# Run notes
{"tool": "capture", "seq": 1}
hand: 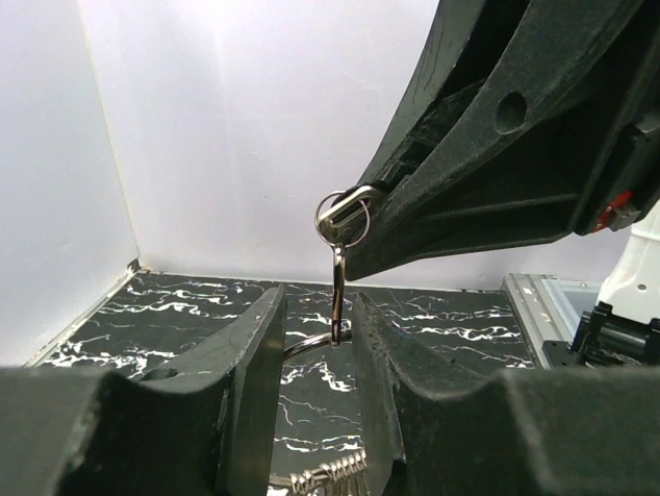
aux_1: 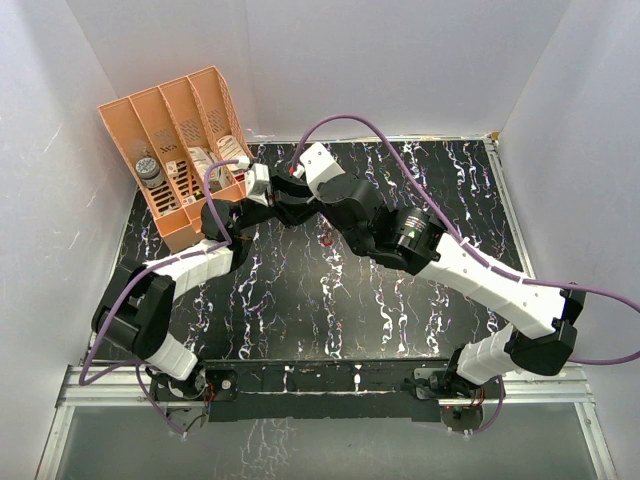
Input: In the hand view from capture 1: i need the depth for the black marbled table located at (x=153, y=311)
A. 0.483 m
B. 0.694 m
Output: B
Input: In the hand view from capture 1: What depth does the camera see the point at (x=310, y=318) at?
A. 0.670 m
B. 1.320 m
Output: A
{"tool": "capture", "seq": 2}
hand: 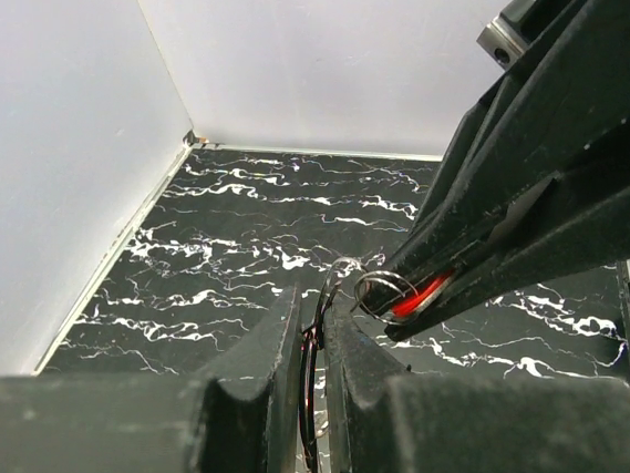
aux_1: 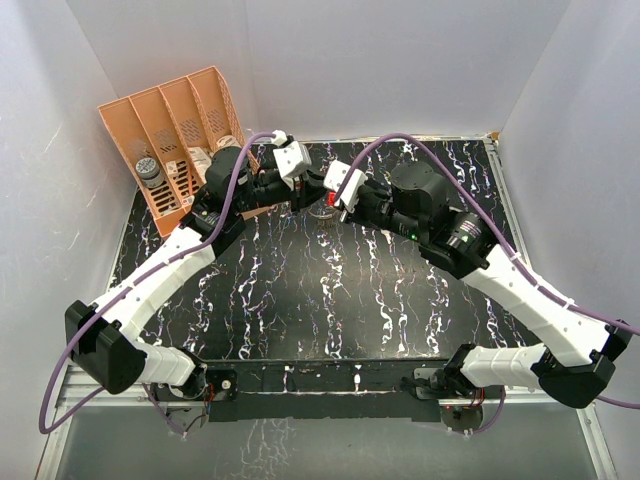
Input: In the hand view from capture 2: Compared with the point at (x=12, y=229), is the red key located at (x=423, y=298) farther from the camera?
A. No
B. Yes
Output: A
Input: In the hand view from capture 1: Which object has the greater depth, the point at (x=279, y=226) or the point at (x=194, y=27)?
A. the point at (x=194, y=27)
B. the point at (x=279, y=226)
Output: B
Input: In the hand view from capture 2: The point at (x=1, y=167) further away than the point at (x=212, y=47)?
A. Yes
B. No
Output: B
